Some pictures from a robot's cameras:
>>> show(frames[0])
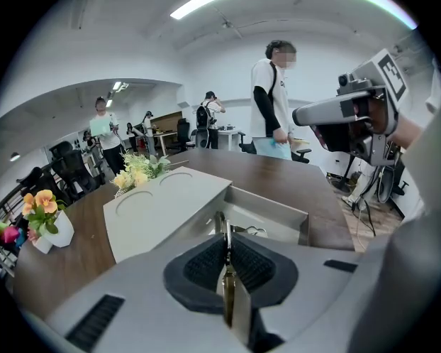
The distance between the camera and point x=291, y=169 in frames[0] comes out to 41.1 cm.
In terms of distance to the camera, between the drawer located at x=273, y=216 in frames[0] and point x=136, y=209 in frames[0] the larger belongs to the drawer located at x=273, y=216 in frames[0].
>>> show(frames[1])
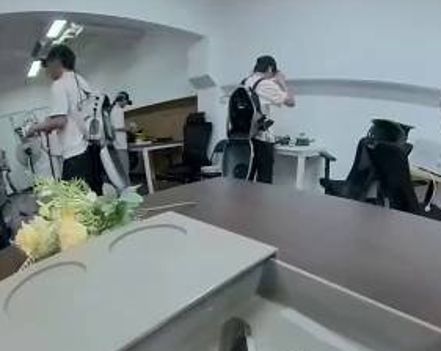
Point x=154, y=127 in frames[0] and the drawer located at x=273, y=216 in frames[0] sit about 471.6 cm from each other.
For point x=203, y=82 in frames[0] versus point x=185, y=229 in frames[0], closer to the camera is point x=185, y=229 in frames[0].
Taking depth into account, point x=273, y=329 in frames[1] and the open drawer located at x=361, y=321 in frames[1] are 7.5 cm apart.
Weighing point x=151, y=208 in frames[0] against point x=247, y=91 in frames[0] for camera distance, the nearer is point x=151, y=208 in frames[0].
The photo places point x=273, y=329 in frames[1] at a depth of 16.3 cm.
